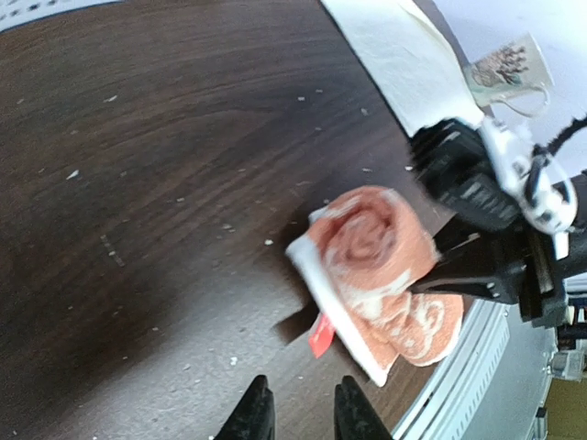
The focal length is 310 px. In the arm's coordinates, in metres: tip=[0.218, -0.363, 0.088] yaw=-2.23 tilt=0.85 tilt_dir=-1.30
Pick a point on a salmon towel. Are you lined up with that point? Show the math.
Salmon towel: at (365, 247)
Going straight down, the gripper lands at: (223, 350)
Gap right in the picture ≈ 0.063 m
Gap up in the picture ≈ 0.058 m
Picture right, in the arm's axes = (cos(yaw), sin(yaw)) = (cos(-2.23), sin(-2.23)) = (-0.612, -0.790)
Picture up, in the arm's axes = (-sin(yaw), cos(yaw)) = (0.790, -0.612)
Move = gap right × picture right + gap up × picture up = 0.063 × (-0.612, -0.790) + 0.058 × (0.790, -0.612) = (0.007, -0.085) m
Goal = tip + move = (0.218, -0.363) + (0.007, -0.085) = (0.225, -0.448) m
Length of the move = √(0.007² + (-0.085)²) = 0.085 m
Lined up (within 0.02 m)? 0.085 ≥ 0.02, so no
